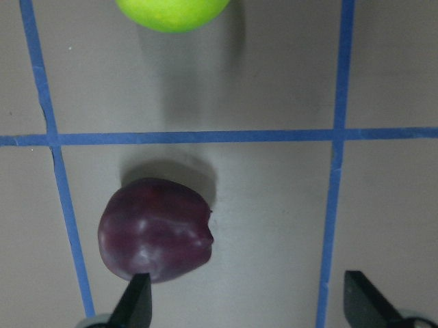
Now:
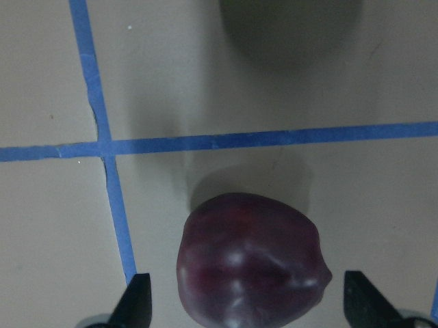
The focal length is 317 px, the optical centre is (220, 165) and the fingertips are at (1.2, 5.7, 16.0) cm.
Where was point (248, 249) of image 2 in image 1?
[149, 217]
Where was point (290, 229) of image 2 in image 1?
[186, 205]
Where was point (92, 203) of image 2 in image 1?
[43, 183]
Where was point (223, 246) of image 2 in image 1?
[132, 215]
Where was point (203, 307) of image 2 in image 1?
[115, 260]
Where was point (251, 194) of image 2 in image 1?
[167, 180]
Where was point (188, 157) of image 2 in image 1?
[118, 149]
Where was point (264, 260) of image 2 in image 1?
[161, 225]
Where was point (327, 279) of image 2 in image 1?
[211, 241]
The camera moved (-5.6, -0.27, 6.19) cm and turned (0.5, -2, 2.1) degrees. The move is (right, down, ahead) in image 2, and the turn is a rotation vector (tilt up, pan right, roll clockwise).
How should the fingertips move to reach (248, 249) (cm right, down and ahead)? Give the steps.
In image 1: (149, 217)
Lens distortion: small
Corrected for the turn = (149, 217) rotated by (-0.5, 2, -2.1) degrees = (162, 222)
Parallax in x = 162 - 248 = -86 px
Pixels from centre = 162 - 220 = -58 px
Depth = (focal length * move right - pixels from centre * move ahead) / parallax = (317 * (-5.6) - (-58) * 6.19) / (-86) = (-1775.2 - (-359.02)) / (-86) = -1416.18 / (-86) = 16.5 cm
Right of the camera = (x - centre x) * depth / focal length = (248 - 220) * 16.5 / 317 = 1.5 cm
Down from the camera = (y - centre y) * depth / focal length = (249 - 165) * 16.5 / 317 = 4.4 cm
Offset = (right, down, depth) - fingertips = (1.5, 4.4, 16.5) - (1.2, 5.7, 16.0) = (0.3, -1.3, 0.5) cm
Between the fingers? maybe
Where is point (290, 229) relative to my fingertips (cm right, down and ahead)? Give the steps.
In image 1: (186, 205)
Lens distortion: small
Corrected for the turn = (186, 205) rotated by (-0.5, 2, -2.1) degrees = (199, 209)
Parallax in x = 199 - 290 = -91 px
Pixels from centre = 199 - 220 = -21 px
Depth = (focal length * move right - pixels from centre * move ahead) / parallax = (317 * (-5.6) - (-21) * 6.19) / (-91) = (-1775.2 - (-129.99)) / (-91) = -1645.21 / (-91) = 18.1 cm
Right of the camera = (x - centre x) * depth / focal length = (290 - 220) * 18.1 / 317 = 4.0 cm
Down from the camera = (y - centre y) * depth / focal length = (229 - 165) * 18.1 / 317 = 3.7 cm
Offset = (right, down, depth) - fingertips = (4.0, 3.7, 18.1) - (1.2, 5.7, 16.0) = (2.8, -2.0, 2.1) cm
Between the fingers? no
